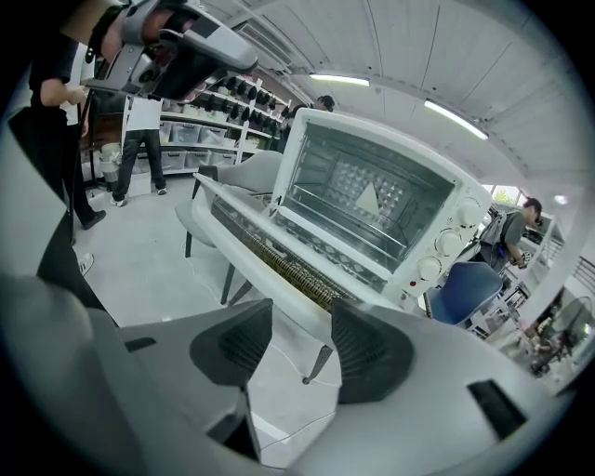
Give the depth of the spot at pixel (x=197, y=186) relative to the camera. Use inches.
Roughly 28.4 inches from the viewpoint.
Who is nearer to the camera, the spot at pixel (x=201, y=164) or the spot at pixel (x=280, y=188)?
The spot at pixel (x=280, y=188), by the look of it.
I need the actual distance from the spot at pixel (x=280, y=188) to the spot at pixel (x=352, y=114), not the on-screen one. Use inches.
Close to 224.3 inches.
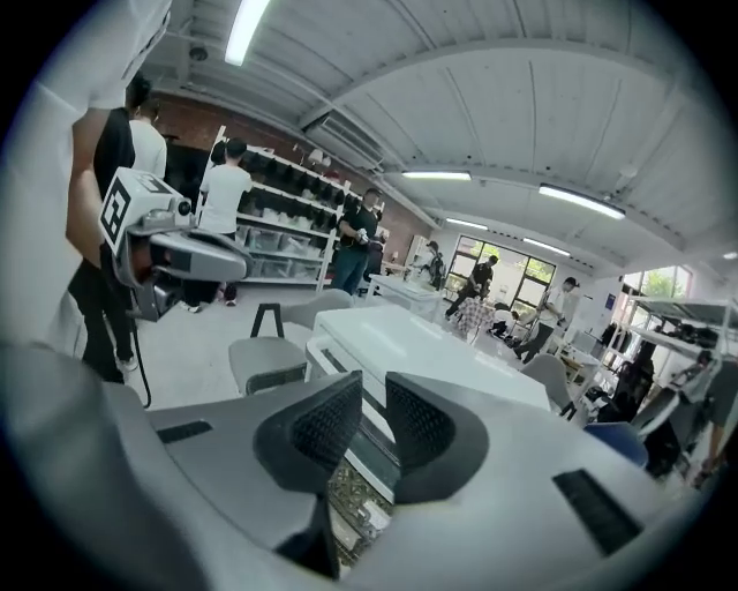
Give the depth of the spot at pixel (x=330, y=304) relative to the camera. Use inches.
Roughly 37.2 inches from the viewpoint.
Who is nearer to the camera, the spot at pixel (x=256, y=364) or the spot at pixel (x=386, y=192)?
The spot at pixel (x=256, y=364), by the look of it.
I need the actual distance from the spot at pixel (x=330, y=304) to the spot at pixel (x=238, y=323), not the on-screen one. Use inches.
Close to 53.2 inches.
